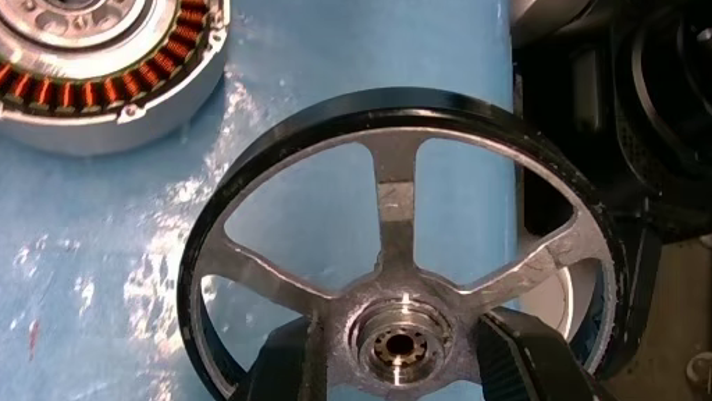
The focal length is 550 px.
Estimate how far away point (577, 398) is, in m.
0.068
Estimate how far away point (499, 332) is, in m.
0.085
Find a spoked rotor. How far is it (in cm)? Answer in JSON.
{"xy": [390, 208], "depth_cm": 9.0}
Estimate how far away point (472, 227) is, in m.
0.204
